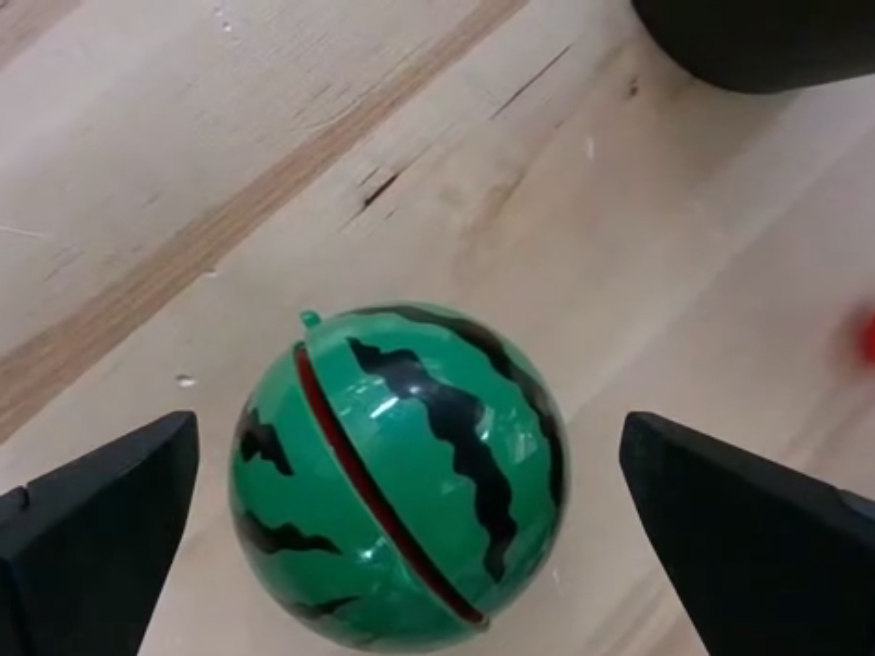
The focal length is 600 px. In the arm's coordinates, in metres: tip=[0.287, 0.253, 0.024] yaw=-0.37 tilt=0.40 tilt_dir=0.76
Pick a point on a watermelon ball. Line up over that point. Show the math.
Watermelon ball: at (399, 456)
Spot straight below the gripper: (424, 443)
Error right in the picture ≈ -0.009 m
Error up in the picture ≈ 0.002 m
Picture right, in the arm's axes = (cos(yaw), sin(yaw)) = (cos(-0.37), sin(-0.37)) = (0.932, -0.362)
Picture up, in the arm's axes = (-sin(yaw), cos(yaw)) = (0.362, 0.932)
Move = error right · picture right + error up · picture up = -0.009 · (0.932, -0.362) + 0.002 · (0.362, 0.932) = (-0.008, 0.005) m
New position = tip + move = (0.287, 0.253) + (-0.008, 0.005) = (0.279, 0.258) m
Distance to move = √((-0.008)² + 0.005²) = 0.009 m
Lined up already (within 0.02 m)? 0.009 < 0.02, so yes
